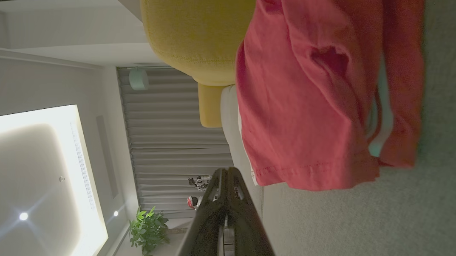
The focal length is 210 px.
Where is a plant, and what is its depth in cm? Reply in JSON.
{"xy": [148, 226], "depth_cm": 362.7}
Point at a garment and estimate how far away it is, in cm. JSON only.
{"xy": [324, 31], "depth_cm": 11.4}
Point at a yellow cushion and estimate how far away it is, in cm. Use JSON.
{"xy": [197, 18], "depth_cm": 49.0}
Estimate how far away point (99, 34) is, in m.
1.67
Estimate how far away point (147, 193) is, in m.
4.34
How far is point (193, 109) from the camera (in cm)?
387.4
